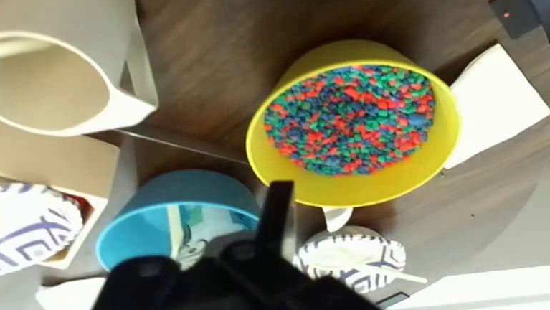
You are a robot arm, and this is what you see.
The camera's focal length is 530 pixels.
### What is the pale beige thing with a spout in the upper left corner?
A pitcher

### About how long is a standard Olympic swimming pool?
50 meters

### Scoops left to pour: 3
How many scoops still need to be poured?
There are 3 scoops left to pour.

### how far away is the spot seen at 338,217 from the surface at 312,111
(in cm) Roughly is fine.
approximately 13 cm

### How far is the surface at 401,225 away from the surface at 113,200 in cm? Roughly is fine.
approximately 34 cm

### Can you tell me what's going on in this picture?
A dark gripper hovers over a dark wood-look surface holding several containers, one of them filled with small colorful pieces, along with patterned bowls and white papers or napkins.

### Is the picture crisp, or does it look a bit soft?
It looks a bit soft and low in resolution.

